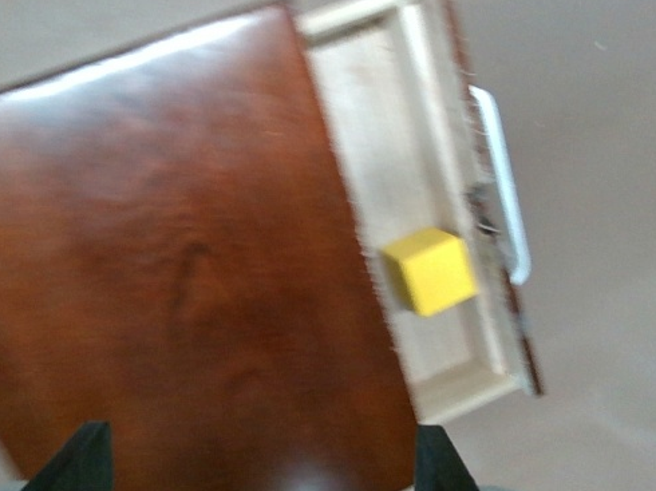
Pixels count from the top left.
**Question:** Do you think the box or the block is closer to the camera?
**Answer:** the box

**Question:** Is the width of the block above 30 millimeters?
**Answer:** yes

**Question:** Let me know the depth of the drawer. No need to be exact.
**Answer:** 409 millimeters

